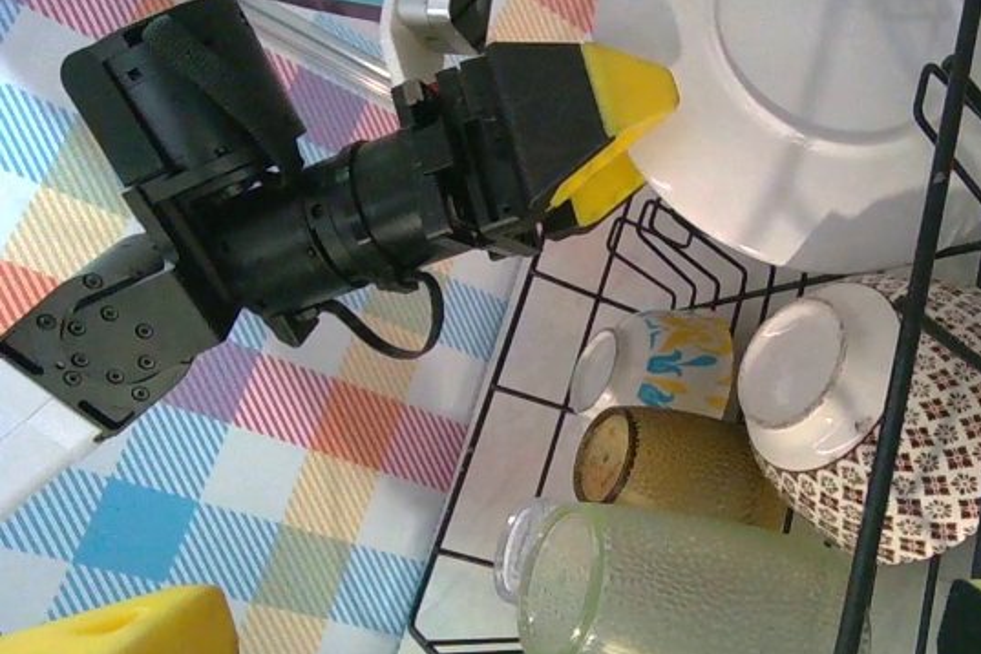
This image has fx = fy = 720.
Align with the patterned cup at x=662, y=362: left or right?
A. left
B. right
B.
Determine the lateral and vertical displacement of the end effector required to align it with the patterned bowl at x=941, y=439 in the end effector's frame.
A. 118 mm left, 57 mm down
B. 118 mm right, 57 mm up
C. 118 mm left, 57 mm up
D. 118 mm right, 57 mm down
D.
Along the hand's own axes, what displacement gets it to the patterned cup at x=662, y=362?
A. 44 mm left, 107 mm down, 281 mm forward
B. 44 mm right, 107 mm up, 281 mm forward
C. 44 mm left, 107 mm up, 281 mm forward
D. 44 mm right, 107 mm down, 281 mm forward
D.
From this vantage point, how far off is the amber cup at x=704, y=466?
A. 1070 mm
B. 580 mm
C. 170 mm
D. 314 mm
D.
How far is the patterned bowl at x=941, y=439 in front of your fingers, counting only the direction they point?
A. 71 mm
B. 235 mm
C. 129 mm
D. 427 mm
C.
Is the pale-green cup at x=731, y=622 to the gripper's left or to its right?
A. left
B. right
B.
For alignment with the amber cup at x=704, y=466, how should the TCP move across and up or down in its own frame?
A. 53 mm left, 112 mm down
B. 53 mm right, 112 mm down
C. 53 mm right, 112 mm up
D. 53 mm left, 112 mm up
B.
